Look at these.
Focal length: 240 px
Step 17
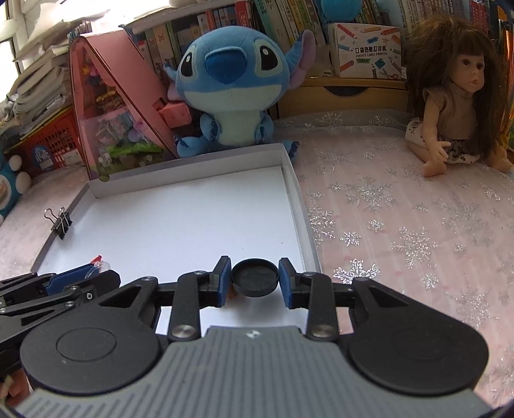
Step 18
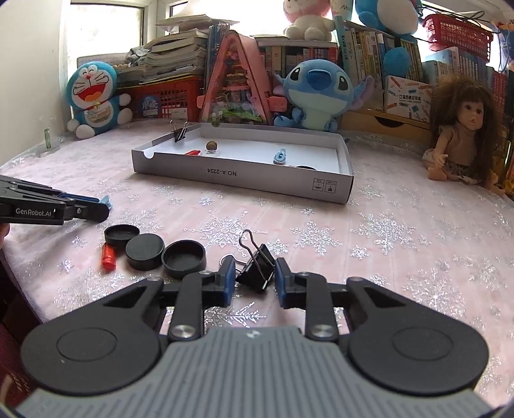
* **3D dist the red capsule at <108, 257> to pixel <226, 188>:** 16.2 centimeters
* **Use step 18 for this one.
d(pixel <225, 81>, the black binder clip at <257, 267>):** 48.1 centimeters
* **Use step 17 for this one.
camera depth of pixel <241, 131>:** 29.1 centimeters
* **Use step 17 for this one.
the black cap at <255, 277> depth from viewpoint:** 14.1 centimeters
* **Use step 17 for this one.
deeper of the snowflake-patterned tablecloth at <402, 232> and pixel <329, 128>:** pixel <329, 128>
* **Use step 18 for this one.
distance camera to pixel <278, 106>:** 49.8 centimeters
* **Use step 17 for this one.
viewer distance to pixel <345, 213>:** 23.1 centimeters
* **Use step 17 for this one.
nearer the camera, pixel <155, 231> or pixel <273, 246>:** pixel <273, 246>
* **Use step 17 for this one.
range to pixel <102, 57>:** 21.9 centimeters
